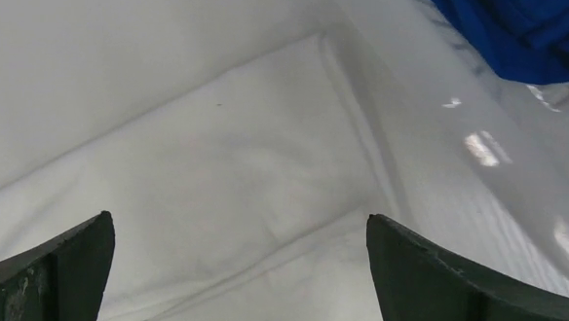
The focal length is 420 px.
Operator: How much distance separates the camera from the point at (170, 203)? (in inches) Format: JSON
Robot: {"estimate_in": 9.5}
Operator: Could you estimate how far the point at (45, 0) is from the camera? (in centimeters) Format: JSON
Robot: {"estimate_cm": 25.3}
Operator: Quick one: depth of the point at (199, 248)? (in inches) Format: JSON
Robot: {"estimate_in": 9.5}
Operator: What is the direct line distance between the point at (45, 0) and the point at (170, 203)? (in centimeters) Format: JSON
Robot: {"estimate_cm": 15.2}
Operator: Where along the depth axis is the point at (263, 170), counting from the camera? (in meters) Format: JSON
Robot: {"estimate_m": 0.227}
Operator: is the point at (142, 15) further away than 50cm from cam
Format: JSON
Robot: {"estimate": false}
